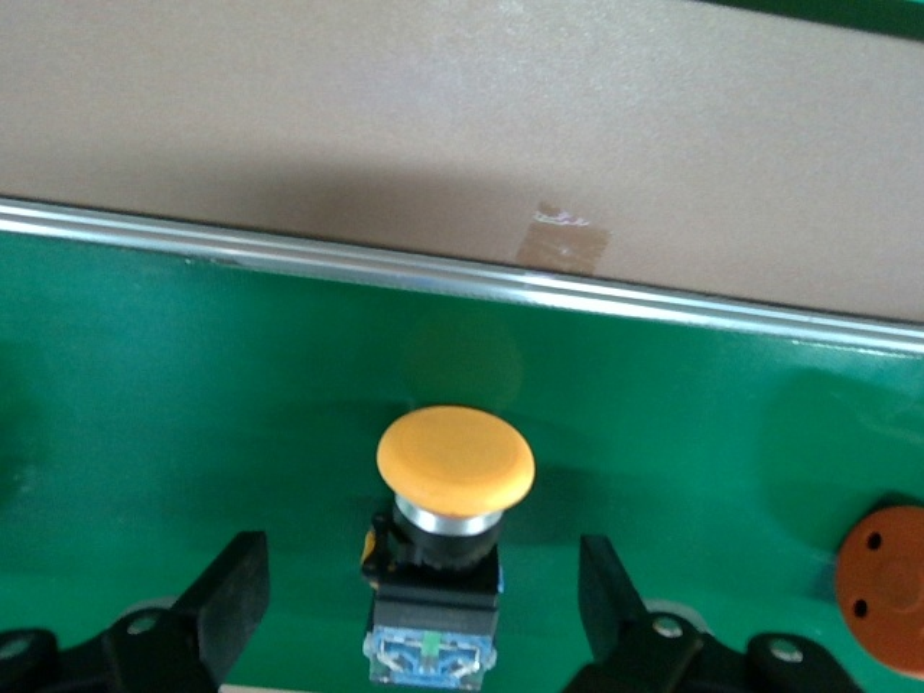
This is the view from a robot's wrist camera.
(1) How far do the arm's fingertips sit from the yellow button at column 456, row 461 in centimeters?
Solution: 4.3 cm
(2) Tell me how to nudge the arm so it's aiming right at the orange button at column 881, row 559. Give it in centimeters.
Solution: 13.5 cm right, then 0.4 cm down
